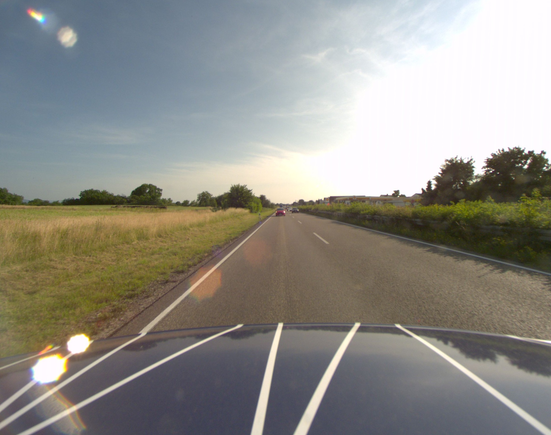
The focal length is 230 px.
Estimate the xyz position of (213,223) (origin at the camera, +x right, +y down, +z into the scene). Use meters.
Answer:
(-6.06, 0.55, 22.38)

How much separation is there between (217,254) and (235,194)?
1835 inches

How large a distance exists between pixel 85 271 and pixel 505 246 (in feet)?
40.9

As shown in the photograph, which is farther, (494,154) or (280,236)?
(494,154)

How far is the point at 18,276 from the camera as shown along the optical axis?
6.07m

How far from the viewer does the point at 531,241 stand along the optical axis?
5.89m

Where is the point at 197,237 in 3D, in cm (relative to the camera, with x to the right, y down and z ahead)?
(-501, 129, 1473)

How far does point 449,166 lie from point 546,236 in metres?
34.8

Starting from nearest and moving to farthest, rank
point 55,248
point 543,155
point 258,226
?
point 55,248 → point 258,226 → point 543,155

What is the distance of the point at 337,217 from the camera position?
2483cm

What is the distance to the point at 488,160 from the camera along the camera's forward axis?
85.3 ft

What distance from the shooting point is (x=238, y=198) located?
54486 mm

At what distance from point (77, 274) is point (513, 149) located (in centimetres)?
4014

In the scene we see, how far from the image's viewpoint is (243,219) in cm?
3319

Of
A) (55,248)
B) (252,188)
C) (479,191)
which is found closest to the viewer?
(55,248)

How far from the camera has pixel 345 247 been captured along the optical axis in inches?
354

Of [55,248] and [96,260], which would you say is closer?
[96,260]

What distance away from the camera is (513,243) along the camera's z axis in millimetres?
6430

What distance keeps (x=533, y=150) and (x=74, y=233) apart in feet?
134

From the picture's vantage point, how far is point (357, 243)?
32.3 feet

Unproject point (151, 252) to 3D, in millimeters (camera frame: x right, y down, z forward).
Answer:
(-5284, 1467, 9918)

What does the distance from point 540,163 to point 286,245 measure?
1204 inches

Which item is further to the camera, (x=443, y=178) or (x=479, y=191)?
(x=443, y=178)
